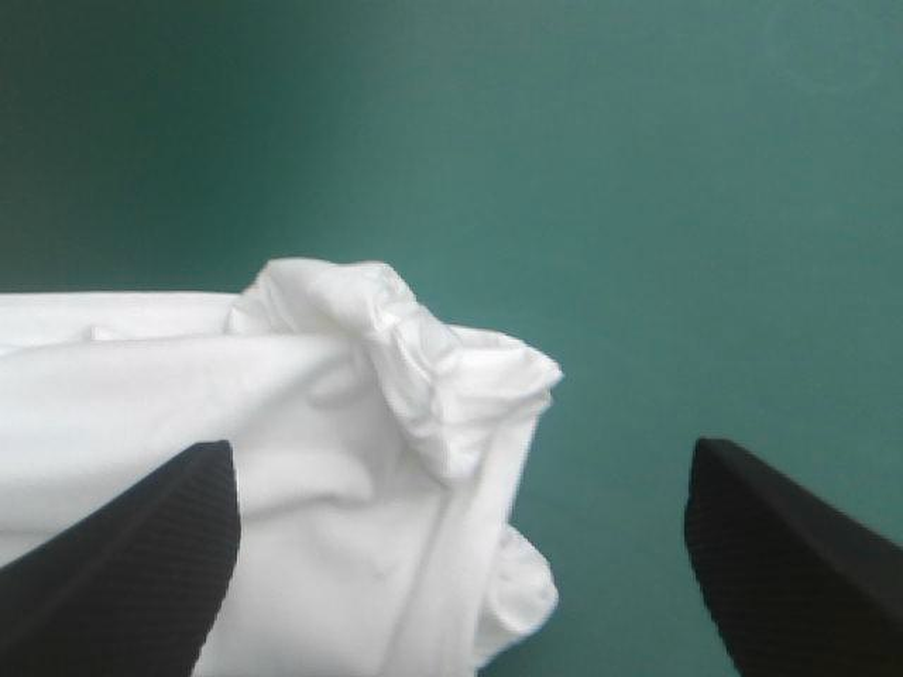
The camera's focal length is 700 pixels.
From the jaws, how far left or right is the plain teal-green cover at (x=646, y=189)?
8.9 cm to the right.
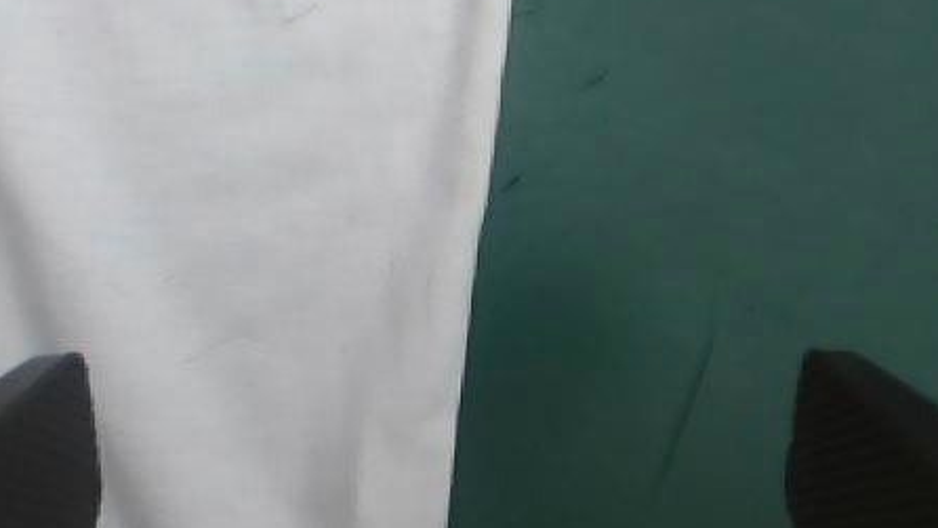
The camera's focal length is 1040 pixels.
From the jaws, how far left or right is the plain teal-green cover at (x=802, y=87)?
9.0 cm to the right.
